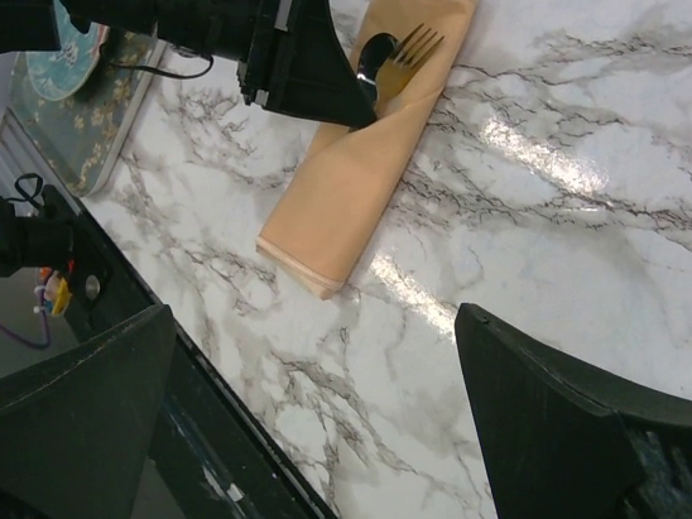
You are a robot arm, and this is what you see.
| the spot at pixel [113, 351] depth from viewpoint | 4.2 inches. |
| farther from lens, the spot at pixel [414, 256] or the spot at pixel [637, 321] | The spot at pixel [414, 256]. |
| the spot at pixel [577, 168] depth estimate | 12.2 inches. |
| the spot at pixel [148, 412] camera depth | 5.0 inches. |
| farther from camera (the spot at pixel [330, 409] vs the spot at pixel [325, 63]) | The spot at pixel [330, 409]. |
| Distance (the spot at pixel [577, 168], the spot at pixel [148, 412]) | 11.2 inches. |
| real distance the spot at pixel [330, 409] to the spot at pixel [414, 256] | 5.7 inches. |
